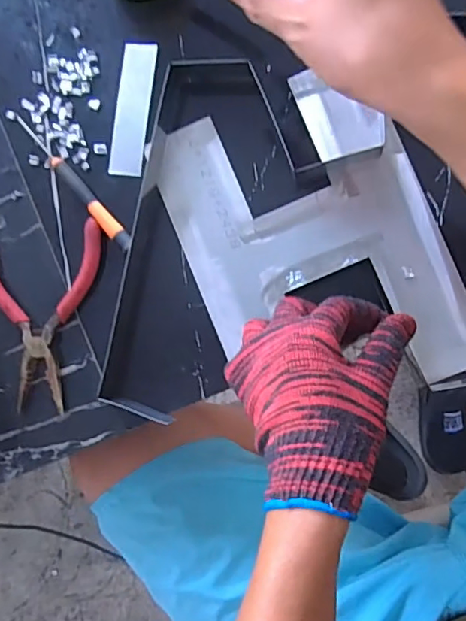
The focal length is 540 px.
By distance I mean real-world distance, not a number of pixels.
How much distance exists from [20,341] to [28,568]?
78.4cm

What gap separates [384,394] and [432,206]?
0.152 meters

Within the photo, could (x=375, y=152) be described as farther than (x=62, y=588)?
No

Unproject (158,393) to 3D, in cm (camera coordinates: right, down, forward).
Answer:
(-5.7, 6.5, 41.7)

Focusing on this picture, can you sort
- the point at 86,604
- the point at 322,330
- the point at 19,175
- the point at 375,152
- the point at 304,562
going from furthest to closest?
the point at 86,604
the point at 19,175
the point at 375,152
the point at 322,330
the point at 304,562

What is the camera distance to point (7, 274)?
44.1 cm

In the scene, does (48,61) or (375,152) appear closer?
(375,152)

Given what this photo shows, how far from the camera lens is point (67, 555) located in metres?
1.027

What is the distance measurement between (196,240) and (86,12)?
0.668 ft

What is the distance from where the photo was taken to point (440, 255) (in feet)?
1.260

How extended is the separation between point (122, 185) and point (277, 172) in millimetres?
121

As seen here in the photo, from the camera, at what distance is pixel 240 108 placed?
1.376 ft

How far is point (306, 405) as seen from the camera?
312mm

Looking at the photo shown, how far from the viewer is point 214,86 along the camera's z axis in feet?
1.396

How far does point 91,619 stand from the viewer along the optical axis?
3.333 feet

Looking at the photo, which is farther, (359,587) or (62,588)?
(62,588)

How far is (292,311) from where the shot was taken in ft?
1.215

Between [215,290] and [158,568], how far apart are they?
24.9cm

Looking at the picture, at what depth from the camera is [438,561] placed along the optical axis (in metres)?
0.433

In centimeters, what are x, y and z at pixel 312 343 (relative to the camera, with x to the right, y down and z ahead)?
(4.9, 2.0, 32.8)

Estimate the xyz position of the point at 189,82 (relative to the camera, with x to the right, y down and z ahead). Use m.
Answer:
(-0.033, -0.177, 0.430)

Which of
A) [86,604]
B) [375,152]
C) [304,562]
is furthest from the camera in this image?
[86,604]

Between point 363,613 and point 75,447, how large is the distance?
27.1cm
